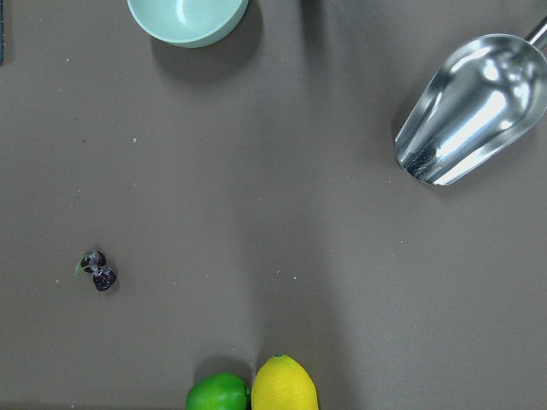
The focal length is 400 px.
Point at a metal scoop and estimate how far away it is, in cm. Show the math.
Position in the image: (470, 110)
Endpoints: (449, 57), (510, 144)
Size in pixels = √((510 − 449)² + (144 − 57)²) = 106 px
True size ≈ 9.9 cm
Depth = focal length × true size / size in pixels = 400 × 9.9 / 106 = 37.4 cm
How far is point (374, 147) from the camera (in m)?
0.412
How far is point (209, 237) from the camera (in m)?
0.448
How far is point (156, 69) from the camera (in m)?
0.462
